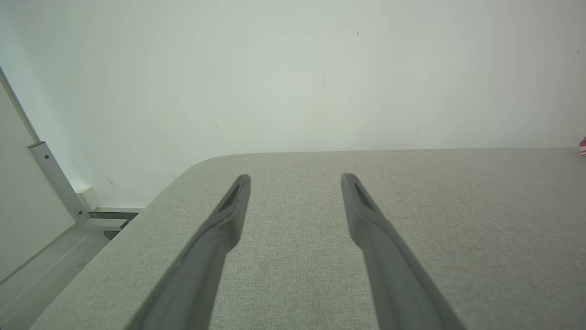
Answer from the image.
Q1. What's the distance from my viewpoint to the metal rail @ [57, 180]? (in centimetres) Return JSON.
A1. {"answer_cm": 73.4}

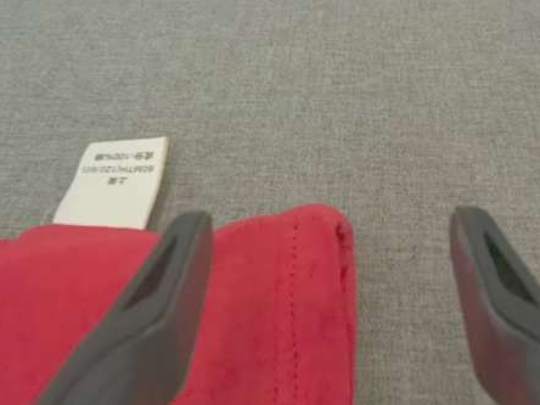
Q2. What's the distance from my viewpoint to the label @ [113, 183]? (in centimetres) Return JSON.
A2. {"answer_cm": 18.8}

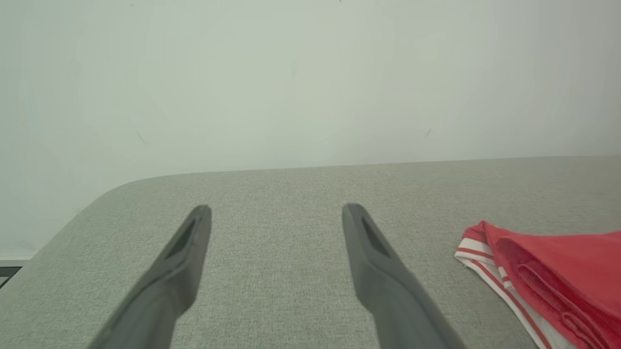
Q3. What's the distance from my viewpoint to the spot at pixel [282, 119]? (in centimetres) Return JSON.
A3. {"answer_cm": 64.7}

